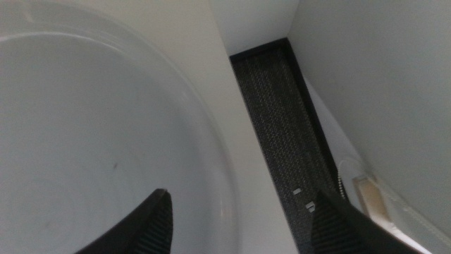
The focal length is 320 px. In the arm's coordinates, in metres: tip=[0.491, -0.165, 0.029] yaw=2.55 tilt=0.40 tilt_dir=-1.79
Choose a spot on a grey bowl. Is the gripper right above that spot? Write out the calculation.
Grey bowl: pixel (84, 141)
Where the gripper would land: (250, 193)
Gap right in the image ≈ -0.086 m
Gap up in the image ≈ 0.024 m
Image right, in the arm's axes = (cos(yaw), sin(yaw)) = (cos(2.55), sin(2.55)) = (-0.830, 0.558)
Image up, in the arm's axes = (-sin(yaw), cos(yaw)) = (-0.558, -0.830)
Move = gap right · image right + gap up · image up = -0.086 · (-0.830, 0.558) + 0.024 · (-0.558, -0.830) = (0.058, -0.068) m
Target = tip + move = (0.491, -0.165) + (0.058, -0.068) = (0.549, -0.233) m
Distance to move = √(0.058² + (-0.068)²) = 0.089 m
Lined up (within 0.02 m)? 0.089 ≥ 0.02, so no
